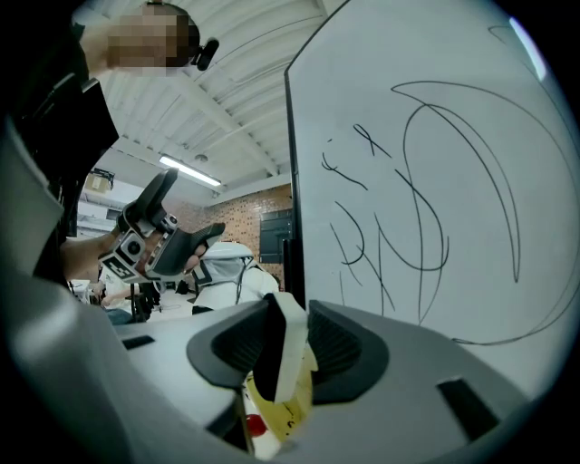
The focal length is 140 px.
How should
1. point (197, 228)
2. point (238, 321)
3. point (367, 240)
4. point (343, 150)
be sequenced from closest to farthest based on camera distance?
point (238, 321) → point (367, 240) → point (343, 150) → point (197, 228)

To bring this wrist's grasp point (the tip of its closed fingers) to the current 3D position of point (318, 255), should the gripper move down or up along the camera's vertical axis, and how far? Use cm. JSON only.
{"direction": "up", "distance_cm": 2.2}

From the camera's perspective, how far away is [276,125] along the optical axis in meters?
1.738

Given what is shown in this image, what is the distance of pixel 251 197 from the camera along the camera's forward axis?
3008 millimetres

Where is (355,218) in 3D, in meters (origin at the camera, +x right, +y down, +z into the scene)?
(0.068, -0.013, 0.129)

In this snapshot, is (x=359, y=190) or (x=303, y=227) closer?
(x=359, y=190)

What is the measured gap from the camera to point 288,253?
21.6 centimetres

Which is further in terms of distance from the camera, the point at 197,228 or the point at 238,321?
the point at 197,228

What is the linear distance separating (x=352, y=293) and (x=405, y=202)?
99 millimetres

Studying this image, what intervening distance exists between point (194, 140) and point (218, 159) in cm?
65.4

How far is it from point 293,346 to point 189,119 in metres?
2.485

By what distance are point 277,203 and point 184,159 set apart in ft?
6.856

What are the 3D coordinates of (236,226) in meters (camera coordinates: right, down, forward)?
(-1.190, -0.122, 3.037)

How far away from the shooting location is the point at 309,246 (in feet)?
0.620

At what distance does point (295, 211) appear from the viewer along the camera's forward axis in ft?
0.727

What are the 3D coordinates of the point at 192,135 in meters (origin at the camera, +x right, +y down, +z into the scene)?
(-1.516, -1.519, 1.625)

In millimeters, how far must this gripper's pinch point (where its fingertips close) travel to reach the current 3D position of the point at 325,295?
79

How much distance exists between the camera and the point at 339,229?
0.478ft

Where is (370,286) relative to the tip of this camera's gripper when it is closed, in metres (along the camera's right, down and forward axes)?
(0.083, -0.001, 0.004)

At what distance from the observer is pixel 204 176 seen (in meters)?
2.135

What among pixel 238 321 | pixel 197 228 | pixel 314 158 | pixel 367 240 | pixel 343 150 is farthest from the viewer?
pixel 197 228

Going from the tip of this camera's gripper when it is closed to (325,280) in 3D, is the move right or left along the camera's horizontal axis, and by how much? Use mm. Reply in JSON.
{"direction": "right", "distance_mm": 53}

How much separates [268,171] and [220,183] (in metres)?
1.009

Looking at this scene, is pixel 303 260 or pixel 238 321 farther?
pixel 303 260

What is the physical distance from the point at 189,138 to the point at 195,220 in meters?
2.713

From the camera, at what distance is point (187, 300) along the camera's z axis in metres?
2.841

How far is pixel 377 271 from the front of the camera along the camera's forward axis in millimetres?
106
